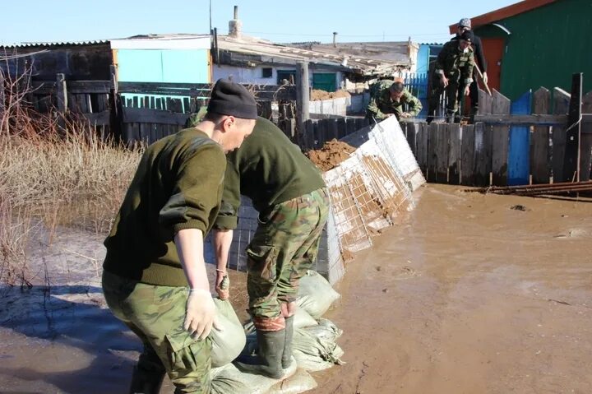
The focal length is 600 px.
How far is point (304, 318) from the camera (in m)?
3.90
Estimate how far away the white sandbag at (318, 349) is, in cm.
360.5
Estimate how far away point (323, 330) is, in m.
3.88
